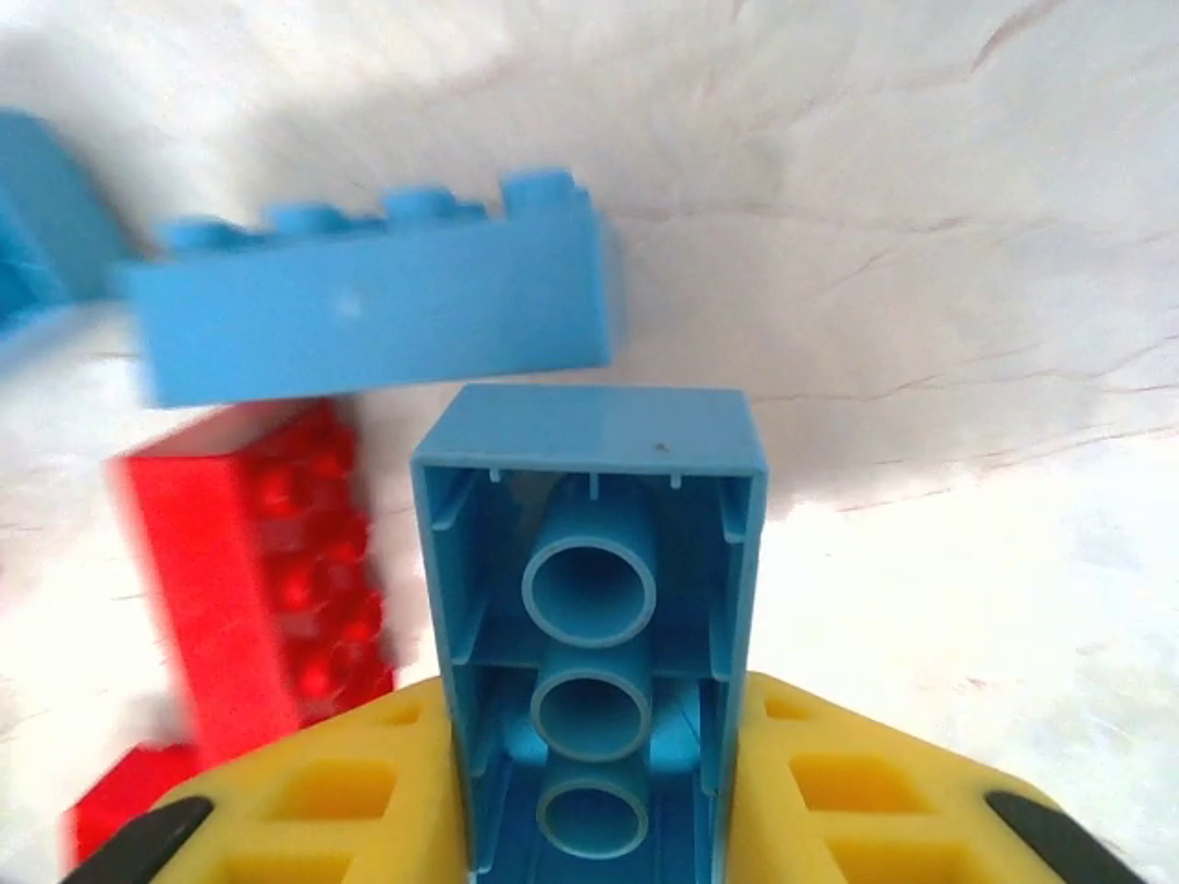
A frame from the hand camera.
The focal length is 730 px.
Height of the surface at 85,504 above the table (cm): 0.0
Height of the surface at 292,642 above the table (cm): 2.8
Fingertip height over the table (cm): 4.3
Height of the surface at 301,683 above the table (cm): 2.9
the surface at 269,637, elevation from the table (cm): 3.1
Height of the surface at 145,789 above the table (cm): 1.6
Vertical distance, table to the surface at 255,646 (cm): 3.1
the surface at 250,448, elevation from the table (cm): 2.6
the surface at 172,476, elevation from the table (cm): 3.0
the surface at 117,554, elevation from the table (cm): 0.0
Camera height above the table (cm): 12.0
